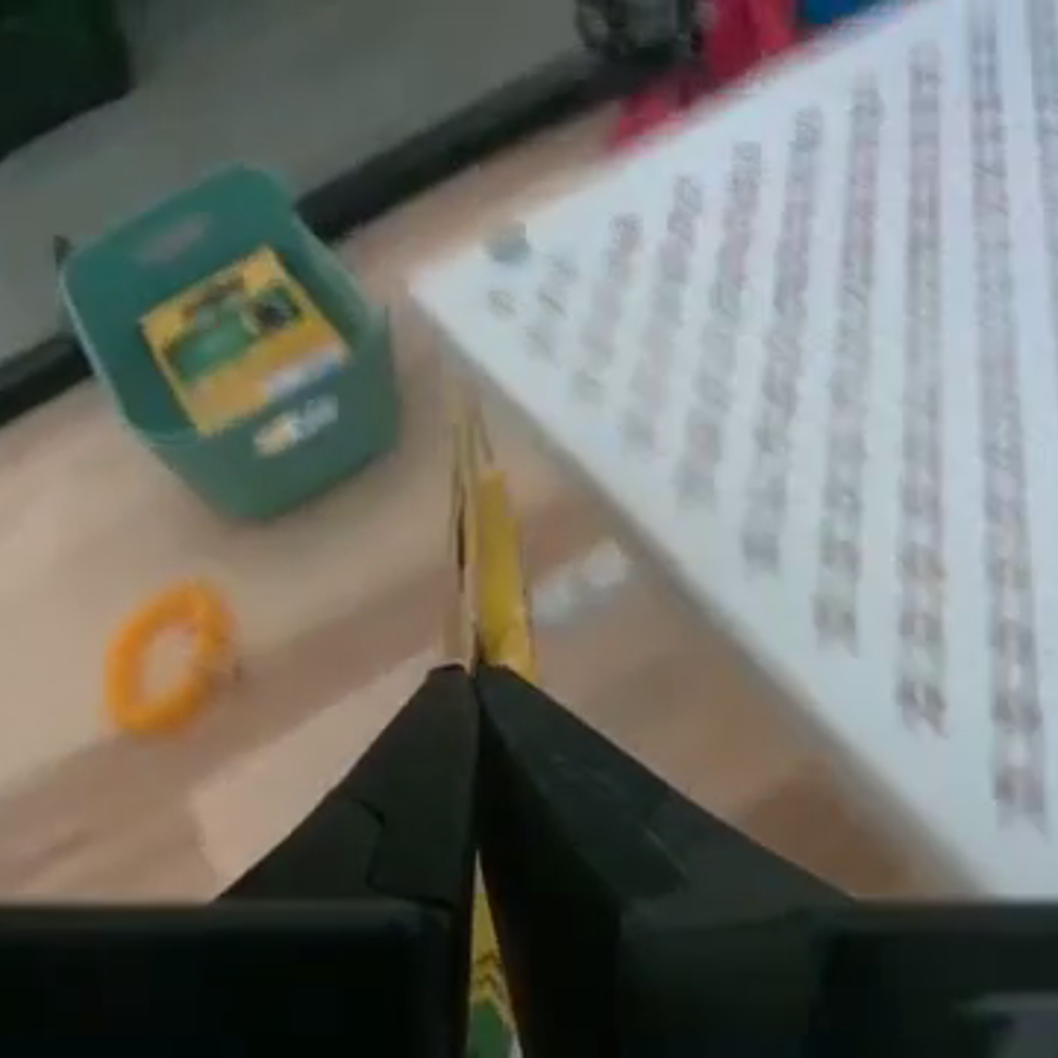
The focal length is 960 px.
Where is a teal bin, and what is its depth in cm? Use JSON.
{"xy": [330, 427], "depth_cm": 35.5}
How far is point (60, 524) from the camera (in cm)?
40.9
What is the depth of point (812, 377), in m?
0.18
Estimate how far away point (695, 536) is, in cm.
16.4
